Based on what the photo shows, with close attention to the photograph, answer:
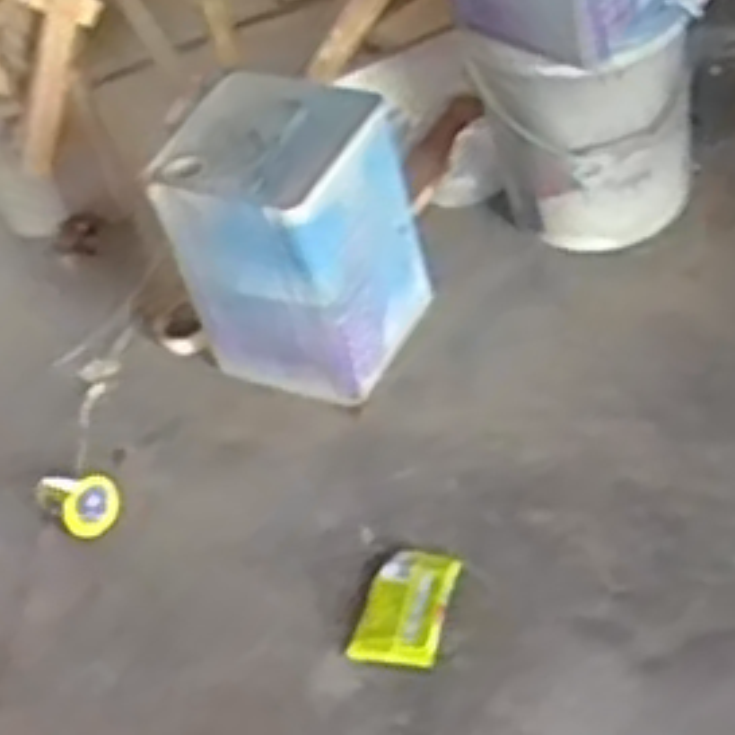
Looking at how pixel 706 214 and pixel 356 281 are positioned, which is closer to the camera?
pixel 356 281

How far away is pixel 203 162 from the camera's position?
1.854 metres

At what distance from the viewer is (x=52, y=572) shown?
1.817 metres

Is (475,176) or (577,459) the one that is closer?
(577,459)

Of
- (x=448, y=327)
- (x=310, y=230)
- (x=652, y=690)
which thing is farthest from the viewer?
(x=448, y=327)

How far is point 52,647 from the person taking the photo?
1.753 metres

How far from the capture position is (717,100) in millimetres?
2070

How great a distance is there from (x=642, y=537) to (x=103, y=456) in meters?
0.677

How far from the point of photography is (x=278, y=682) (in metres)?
1.696

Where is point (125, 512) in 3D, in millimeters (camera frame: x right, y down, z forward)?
(-291, 174, 1867)

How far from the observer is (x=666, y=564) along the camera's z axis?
66.29 inches

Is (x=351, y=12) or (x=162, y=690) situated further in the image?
(x=351, y=12)

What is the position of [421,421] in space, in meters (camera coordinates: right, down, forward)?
(0.069, 0.067, 1.917)

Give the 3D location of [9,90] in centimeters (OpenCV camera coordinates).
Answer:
(-49.0, -38.2, 209.5)

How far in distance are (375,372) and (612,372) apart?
1.001ft

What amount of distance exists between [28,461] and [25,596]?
46.5cm

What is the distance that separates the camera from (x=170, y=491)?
1.878 m

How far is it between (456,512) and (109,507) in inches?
16.52

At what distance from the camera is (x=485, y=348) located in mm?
2005

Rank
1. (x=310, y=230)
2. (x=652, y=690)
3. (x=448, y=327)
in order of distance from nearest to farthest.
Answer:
1. (x=652, y=690)
2. (x=310, y=230)
3. (x=448, y=327)

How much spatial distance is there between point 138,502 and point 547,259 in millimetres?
643

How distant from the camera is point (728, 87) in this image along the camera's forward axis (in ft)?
6.780

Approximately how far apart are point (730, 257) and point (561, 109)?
0.328m
